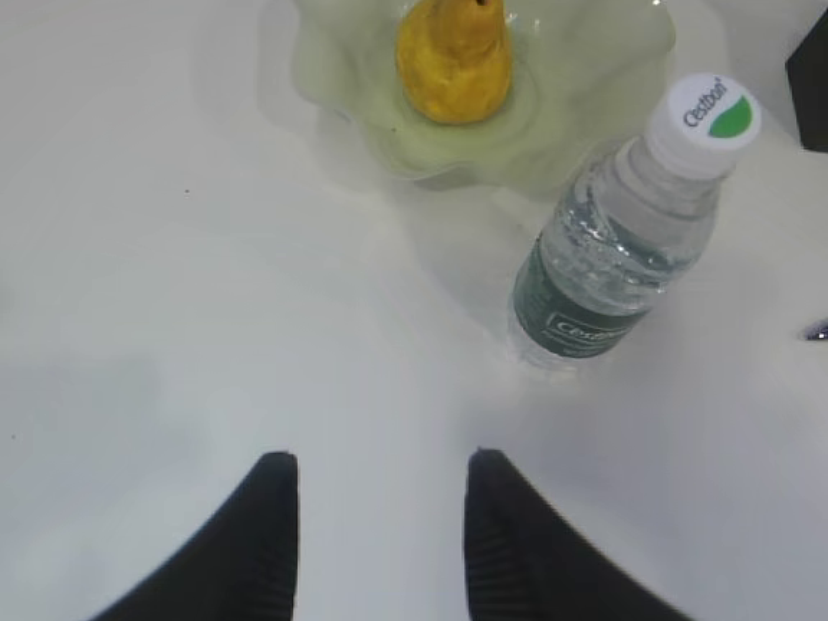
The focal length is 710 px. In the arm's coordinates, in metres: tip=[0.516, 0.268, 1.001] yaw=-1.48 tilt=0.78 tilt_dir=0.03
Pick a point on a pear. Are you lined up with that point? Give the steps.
Pear: at (454, 59)
Spot straight below the gripper: (346, 578)
Offset right in the picture ≈ 0.053 m
Offset up in the picture ≈ 0.263 m
Picture right, in the arm's axes = (cos(yaw), sin(yaw)) = (cos(-1.48), sin(-1.48)) = (0.091, -0.996)
Picture up, in the arm's axes = (-sin(yaw), cos(yaw)) = (0.996, 0.091)
Move = offset right × picture right + offset up × picture up = 0.053 × (0.091, -0.996) + 0.263 × (0.996, 0.091) = (0.267, -0.029) m
Goal = tip + move = (0.516, 0.268) + (0.267, -0.029) = (0.783, 0.239) m
Distance to move = √(0.267² + (-0.029)²) = 0.269 m
Lined up (within 0.02 m)? 0.269 ≥ 0.02, so no
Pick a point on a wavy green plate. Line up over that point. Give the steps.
Wavy green plate: at (341, 81)
Spot straight below the gripper: (346, 578)
Offset right in the picture ≈ -0.008 m
Offset up in the picture ≈ 0.271 m
Picture right, in the arm's axes = (cos(yaw), sin(yaw)) = (cos(-1.48), sin(-1.48)) = (0.091, -0.996)
Picture up, in the arm's axes = (-sin(yaw), cos(yaw)) = (0.996, 0.091)
Move = offset right × picture right + offset up × picture up = -0.008 × (0.091, -0.996) + 0.271 × (0.996, 0.091) = (0.269, 0.033) m
Goal = tip + move = (0.516, 0.268) + (0.269, 0.033) = (0.785, 0.301) m
Distance to move = √(0.269² + 0.033²) = 0.271 m
Already lined up (within 0.02 m)? 0.271 ≥ 0.02, so no
